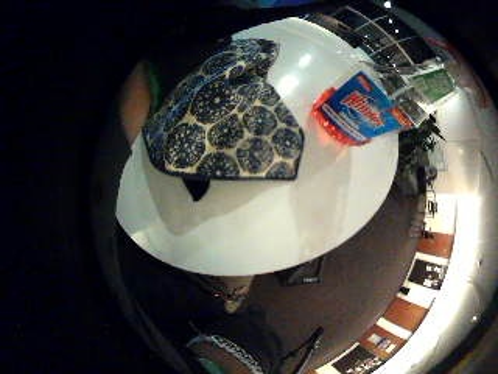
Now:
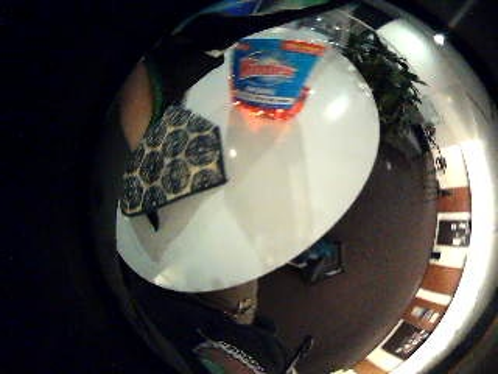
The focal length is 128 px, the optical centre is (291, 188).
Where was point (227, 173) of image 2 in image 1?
[298, 173]
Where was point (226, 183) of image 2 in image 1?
[293, 180]
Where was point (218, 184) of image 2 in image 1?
[287, 179]
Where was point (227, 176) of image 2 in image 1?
[297, 176]
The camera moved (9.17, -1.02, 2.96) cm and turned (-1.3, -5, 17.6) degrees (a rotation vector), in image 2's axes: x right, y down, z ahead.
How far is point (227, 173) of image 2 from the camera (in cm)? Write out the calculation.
Match in image 1: (298, 173)
Lens distortion: too large to triangulate
Estimated depth ~ 14.0 cm
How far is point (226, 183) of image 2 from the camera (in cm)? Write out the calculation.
Match in image 1: (293, 180)
Lens distortion: too large to triangulate
Estimated depth ~ 13.9 cm
